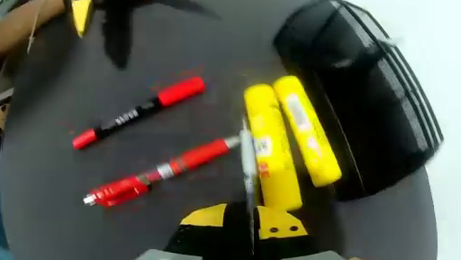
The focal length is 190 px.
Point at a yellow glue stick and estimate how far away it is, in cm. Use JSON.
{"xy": [277, 175], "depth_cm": 14.0}
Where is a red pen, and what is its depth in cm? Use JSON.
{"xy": [123, 190], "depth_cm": 11.5}
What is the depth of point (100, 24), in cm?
18.0
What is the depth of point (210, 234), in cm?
7.5
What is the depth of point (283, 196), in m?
0.133
